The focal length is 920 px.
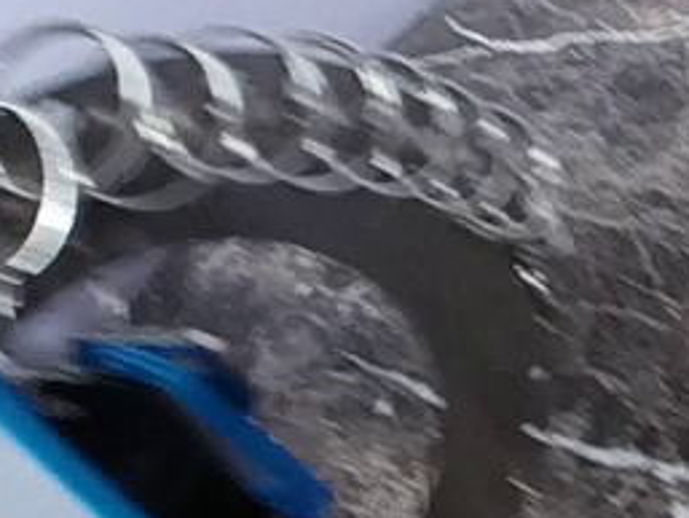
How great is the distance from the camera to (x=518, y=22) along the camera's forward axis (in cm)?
55.3

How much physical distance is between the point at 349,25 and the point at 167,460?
634mm

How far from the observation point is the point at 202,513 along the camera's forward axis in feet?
0.367

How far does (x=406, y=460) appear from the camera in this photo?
337mm

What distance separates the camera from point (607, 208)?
14.55 inches

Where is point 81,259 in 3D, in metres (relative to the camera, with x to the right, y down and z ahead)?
(-0.030, 0.000, 0.104)

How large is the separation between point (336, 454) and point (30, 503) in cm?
26.8

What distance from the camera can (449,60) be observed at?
1.874 feet

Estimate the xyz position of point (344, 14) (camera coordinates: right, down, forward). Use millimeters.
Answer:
(-4, -191, 706)

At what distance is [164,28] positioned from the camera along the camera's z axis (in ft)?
2.129

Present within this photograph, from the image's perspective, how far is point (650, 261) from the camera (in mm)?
330

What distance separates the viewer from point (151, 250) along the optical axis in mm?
107

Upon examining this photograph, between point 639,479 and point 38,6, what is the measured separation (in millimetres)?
520

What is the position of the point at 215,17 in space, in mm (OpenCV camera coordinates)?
(-98, -178, 664)

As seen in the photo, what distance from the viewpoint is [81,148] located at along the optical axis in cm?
10.4

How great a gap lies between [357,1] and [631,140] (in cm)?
36.9
